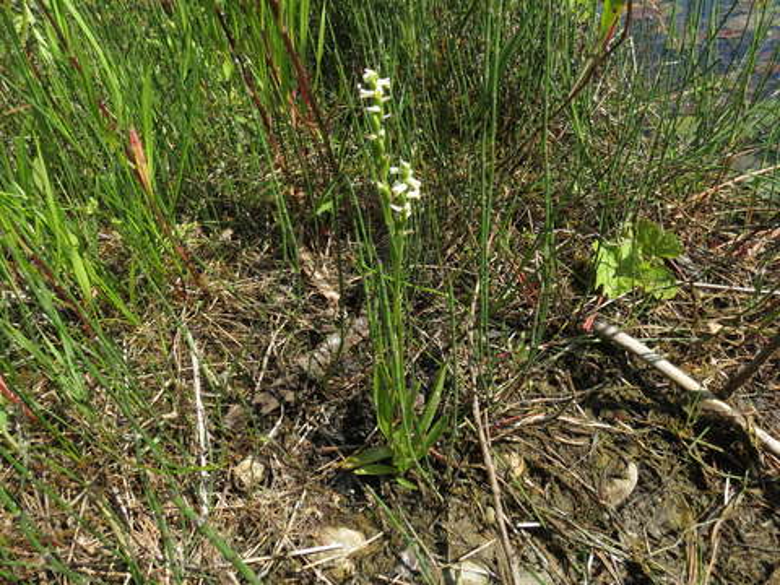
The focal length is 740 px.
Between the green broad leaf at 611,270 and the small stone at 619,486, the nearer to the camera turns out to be the small stone.
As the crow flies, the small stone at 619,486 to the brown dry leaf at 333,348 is 8.0 inches.
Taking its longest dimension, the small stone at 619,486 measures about 1.2 inches.
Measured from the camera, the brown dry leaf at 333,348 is 20.1 inches away.
